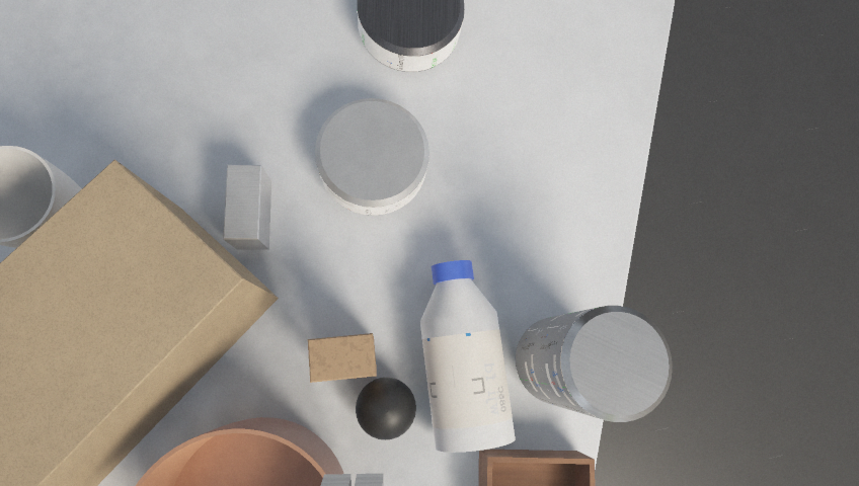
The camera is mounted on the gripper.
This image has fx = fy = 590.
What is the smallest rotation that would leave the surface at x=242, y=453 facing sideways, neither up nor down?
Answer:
90°
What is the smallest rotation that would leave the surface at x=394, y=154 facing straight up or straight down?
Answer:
0°
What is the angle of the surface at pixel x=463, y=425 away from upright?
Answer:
69°
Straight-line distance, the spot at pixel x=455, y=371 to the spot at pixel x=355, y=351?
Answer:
8.1cm
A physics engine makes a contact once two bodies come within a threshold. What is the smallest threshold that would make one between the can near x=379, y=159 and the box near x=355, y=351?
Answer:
9.4cm
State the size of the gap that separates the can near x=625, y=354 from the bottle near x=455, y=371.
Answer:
1.4cm
